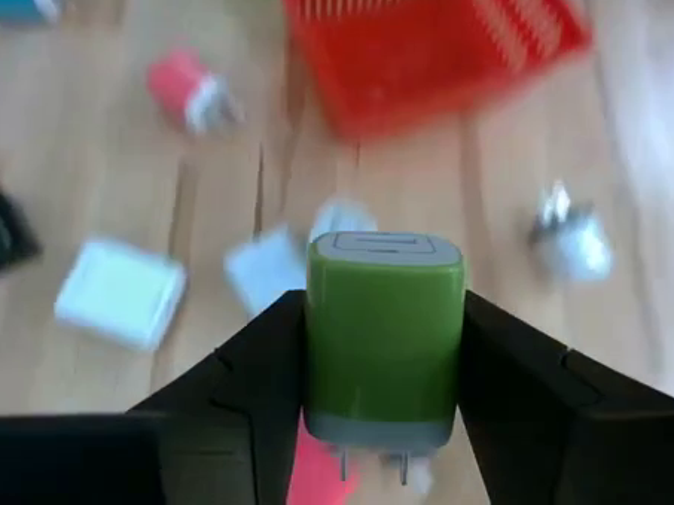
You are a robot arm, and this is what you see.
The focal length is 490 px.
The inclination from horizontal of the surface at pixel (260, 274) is 9 deg.
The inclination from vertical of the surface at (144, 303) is 88 deg.
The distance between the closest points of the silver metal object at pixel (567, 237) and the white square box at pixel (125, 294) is 18.9 centimetres.
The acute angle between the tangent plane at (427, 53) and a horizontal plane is 0 deg.
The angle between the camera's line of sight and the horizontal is 75 deg.
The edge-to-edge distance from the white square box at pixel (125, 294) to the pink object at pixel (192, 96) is 6.5 centimetres.
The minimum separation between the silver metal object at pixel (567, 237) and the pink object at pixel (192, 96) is 18.1 centimetres.
